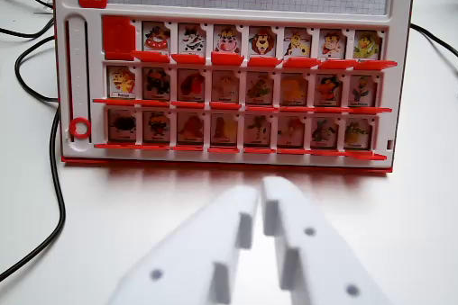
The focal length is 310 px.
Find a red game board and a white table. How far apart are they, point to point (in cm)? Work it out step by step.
Red game board: pixel (228, 64), depth ≈ 26.9 cm
White table: pixel (449, 217), depth ≈ 27.3 cm
Gap in the image plane ≈ 23.4 cm
Depth gap = 27.3 - 26.9 = 0.4 cm
Distance = √(gap in the image plane² + depth gap²) = √(23.4² + 0.4²) = 23.4 cm
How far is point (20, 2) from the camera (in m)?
0.47
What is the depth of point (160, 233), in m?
0.26
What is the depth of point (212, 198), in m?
0.28
